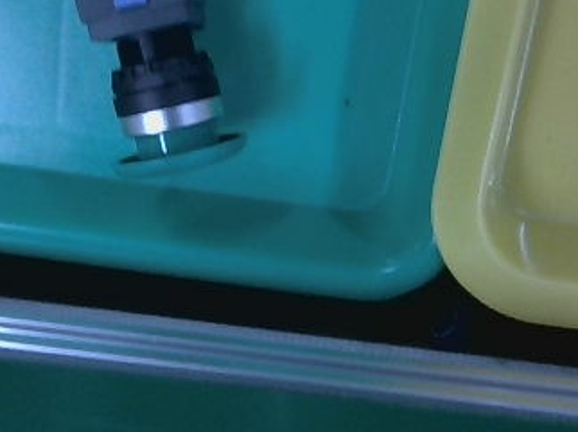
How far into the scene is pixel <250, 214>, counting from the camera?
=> 25.8cm
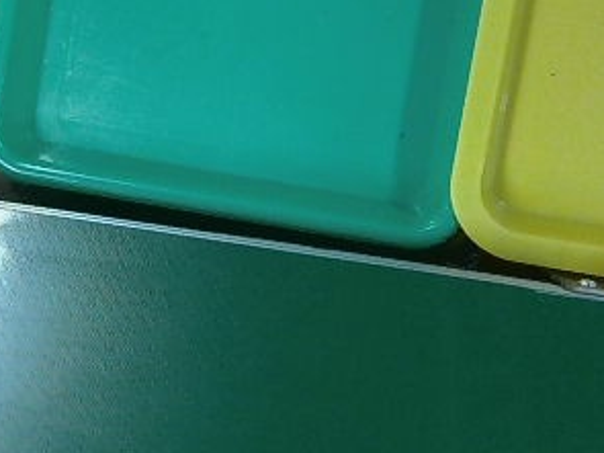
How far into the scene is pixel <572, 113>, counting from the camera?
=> 48.9cm
